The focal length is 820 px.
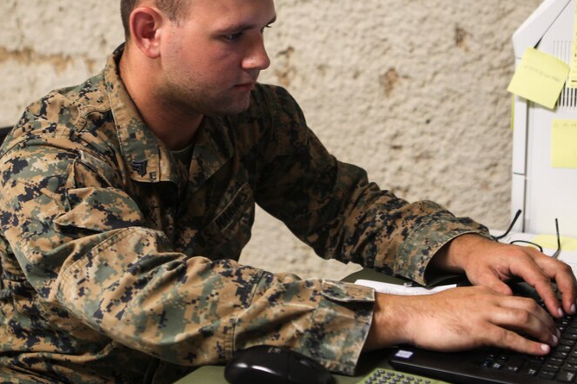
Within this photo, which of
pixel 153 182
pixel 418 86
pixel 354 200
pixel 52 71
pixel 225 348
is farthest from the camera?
pixel 52 71

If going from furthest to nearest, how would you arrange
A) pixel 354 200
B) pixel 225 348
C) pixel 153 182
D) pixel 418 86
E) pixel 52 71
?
pixel 52 71, pixel 418 86, pixel 354 200, pixel 153 182, pixel 225 348

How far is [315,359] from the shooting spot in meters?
0.91

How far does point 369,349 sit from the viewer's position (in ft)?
3.08

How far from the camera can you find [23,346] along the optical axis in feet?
3.99

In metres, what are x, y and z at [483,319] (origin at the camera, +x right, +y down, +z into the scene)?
(0.22, 0.14, 0.91)

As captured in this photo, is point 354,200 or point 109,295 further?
point 354,200

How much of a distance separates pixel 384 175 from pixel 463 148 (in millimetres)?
216

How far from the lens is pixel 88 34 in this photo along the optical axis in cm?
224

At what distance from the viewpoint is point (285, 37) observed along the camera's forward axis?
198cm

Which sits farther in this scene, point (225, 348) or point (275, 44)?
point (275, 44)

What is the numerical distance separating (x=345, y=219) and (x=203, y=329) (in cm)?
53

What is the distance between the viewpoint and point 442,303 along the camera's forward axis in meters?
0.95

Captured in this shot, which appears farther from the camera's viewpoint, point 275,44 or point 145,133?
point 275,44

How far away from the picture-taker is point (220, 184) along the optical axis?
137 centimetres

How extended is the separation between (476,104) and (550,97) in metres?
0.41

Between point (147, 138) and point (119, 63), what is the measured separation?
171 mm

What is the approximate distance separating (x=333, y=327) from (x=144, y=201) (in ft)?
1.36

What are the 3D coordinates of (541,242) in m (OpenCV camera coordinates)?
(0.43, 0.09, 1.38)

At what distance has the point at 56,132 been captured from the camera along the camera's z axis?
114 cm

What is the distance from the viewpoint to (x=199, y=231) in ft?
4.37

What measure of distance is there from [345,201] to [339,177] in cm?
5

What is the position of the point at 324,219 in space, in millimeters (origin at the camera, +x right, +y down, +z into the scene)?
(63, 49, 1433)
